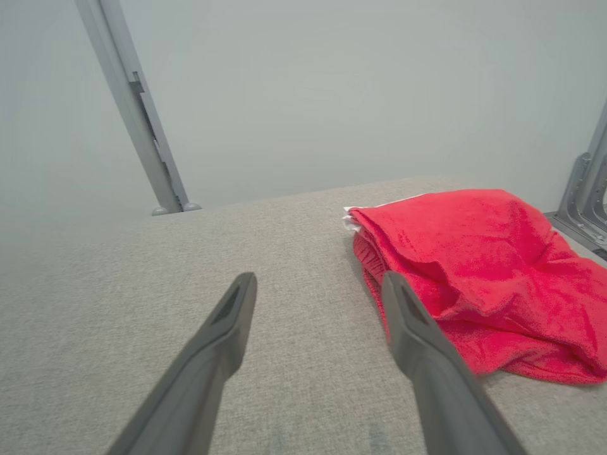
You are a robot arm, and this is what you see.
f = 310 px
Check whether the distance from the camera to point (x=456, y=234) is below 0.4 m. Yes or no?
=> yes
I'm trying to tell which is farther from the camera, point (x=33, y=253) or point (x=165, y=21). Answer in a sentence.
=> Point (x=165, y=21), it's more distant.
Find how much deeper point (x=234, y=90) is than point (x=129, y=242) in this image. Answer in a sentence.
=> The gap is 0.290 m.
